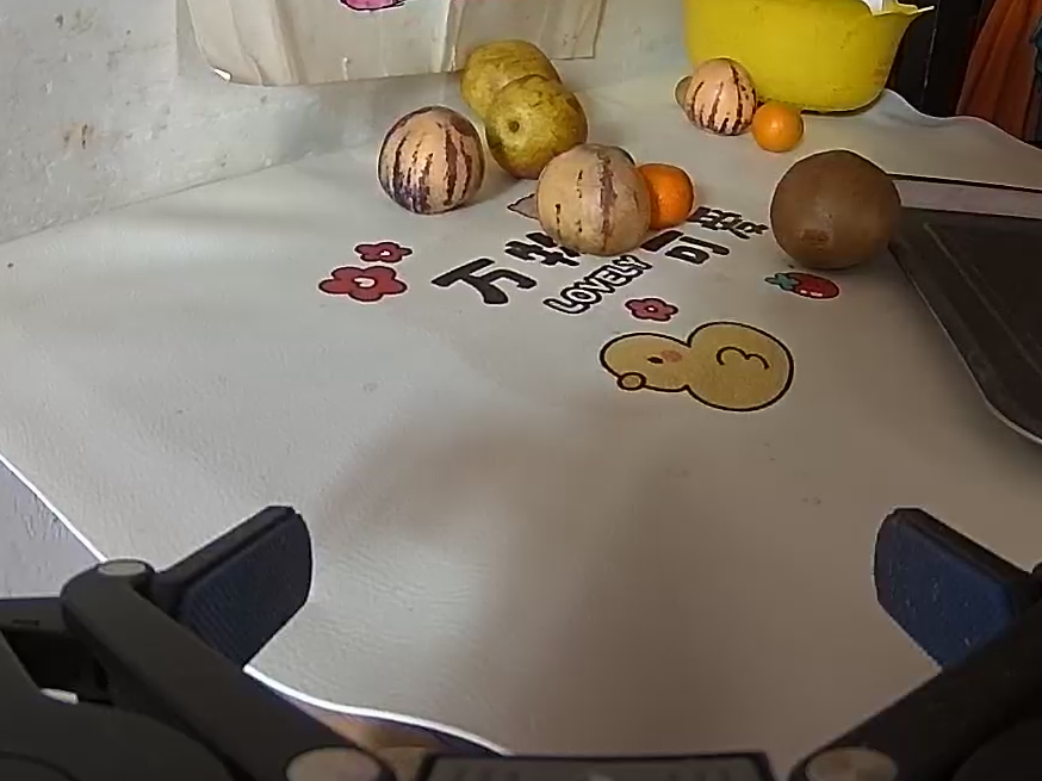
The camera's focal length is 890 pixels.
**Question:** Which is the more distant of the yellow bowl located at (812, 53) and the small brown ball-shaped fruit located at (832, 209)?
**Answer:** The yellow bowl

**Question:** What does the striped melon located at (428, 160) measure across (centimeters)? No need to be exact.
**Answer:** 5 cm

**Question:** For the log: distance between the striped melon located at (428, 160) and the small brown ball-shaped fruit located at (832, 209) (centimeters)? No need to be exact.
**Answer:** 17 cm

